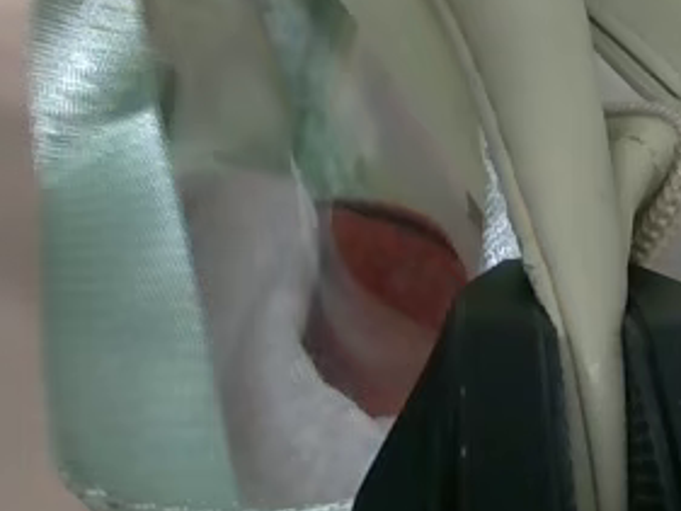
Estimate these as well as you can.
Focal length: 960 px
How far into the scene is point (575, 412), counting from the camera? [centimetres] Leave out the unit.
7.4

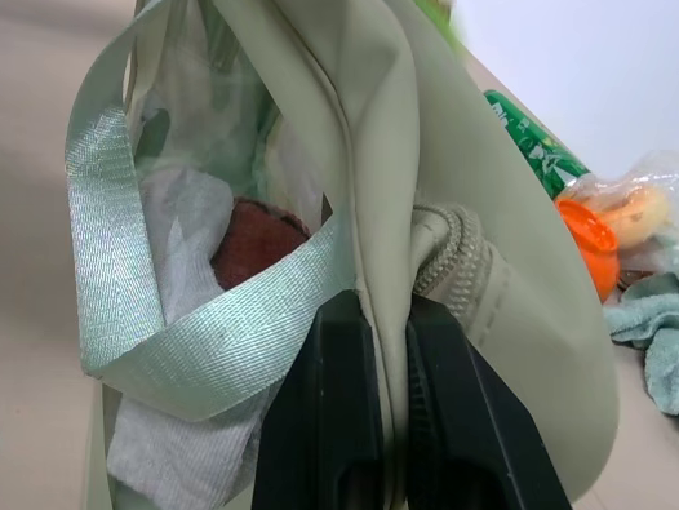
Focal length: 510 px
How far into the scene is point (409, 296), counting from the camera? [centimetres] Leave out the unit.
8.6

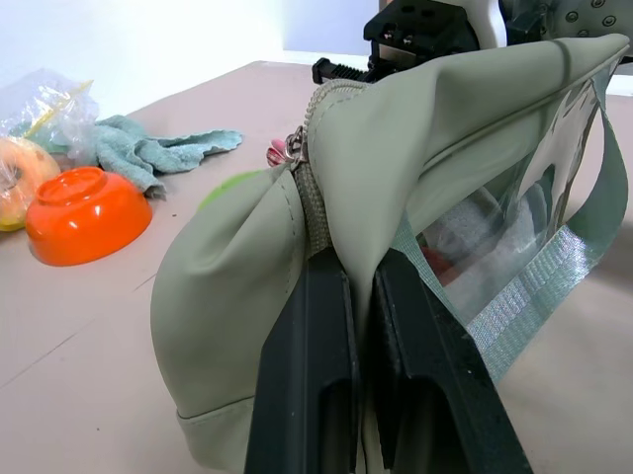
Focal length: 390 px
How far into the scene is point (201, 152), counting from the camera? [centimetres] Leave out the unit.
44.5

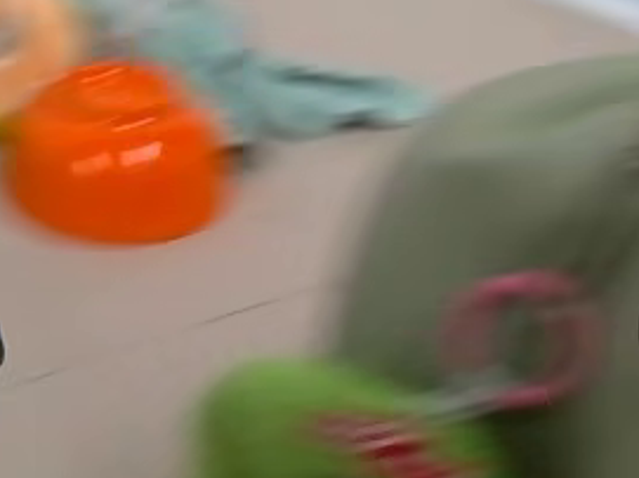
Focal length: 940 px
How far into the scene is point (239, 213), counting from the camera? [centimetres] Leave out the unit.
43.1

